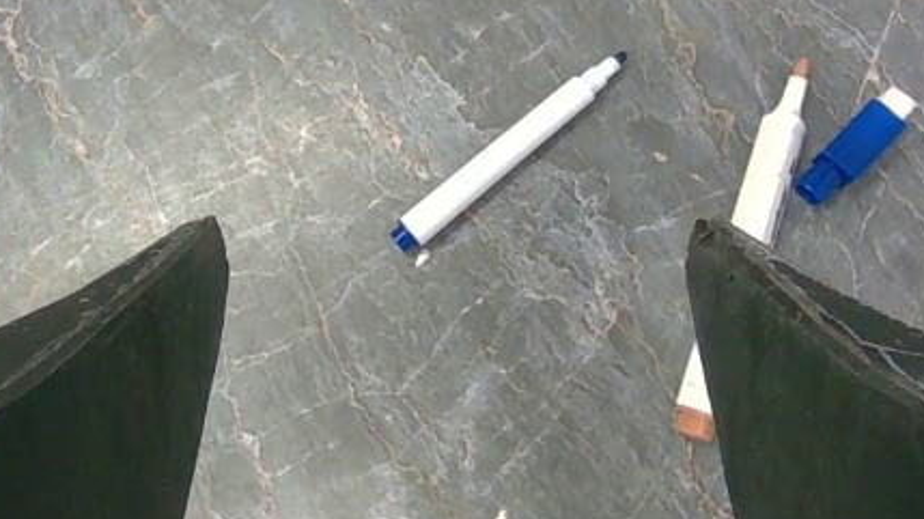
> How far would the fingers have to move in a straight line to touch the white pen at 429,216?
11.2 cm.
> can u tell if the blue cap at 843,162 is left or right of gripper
Right.
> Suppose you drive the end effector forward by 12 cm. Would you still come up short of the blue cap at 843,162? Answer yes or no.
No.
